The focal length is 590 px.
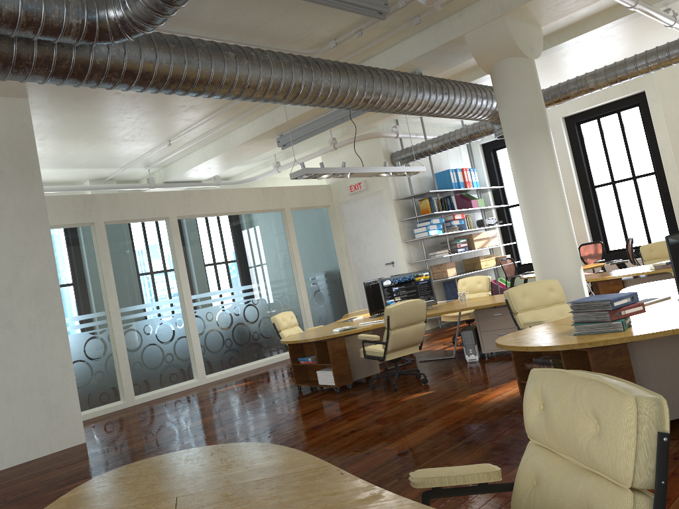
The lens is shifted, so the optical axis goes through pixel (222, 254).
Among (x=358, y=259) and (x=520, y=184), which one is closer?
(x=520, y=184)

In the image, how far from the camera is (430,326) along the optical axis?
477 inches

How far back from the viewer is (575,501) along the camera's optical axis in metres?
1.79

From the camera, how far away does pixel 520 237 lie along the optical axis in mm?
18947

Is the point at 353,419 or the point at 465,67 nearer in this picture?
the point at 353,419

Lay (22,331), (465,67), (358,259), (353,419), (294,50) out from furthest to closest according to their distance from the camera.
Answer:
1. (358,259)
2. (465,67)
3. (294,50)
4. (22,331)
5. (353,419)

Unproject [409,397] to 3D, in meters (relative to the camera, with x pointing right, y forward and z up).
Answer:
(2.06, 6.47, -1.57)

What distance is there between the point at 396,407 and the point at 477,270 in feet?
25.9

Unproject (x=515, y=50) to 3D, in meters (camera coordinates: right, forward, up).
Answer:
(3.57, 7.14, 2.48)

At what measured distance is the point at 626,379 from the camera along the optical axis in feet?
12.8

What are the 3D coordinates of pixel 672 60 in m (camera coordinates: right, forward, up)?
(6.17, 8.06, 2.66)

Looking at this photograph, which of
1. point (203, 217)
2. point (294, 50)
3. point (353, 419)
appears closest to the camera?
point (353, 419)

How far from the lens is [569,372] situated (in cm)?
196

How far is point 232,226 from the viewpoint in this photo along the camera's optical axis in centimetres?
1149

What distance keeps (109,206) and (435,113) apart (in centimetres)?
523

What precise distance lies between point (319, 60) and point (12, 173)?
3.93 metres

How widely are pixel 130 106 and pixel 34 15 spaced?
4.91 metres

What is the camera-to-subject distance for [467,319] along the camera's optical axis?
9.26 m

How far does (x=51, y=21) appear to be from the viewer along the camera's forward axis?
3.82m

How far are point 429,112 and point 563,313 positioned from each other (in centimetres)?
310

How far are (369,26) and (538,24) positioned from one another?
2.25 metres

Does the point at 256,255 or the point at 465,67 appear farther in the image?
the point at 256,255

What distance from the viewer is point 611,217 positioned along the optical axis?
17.8 meters
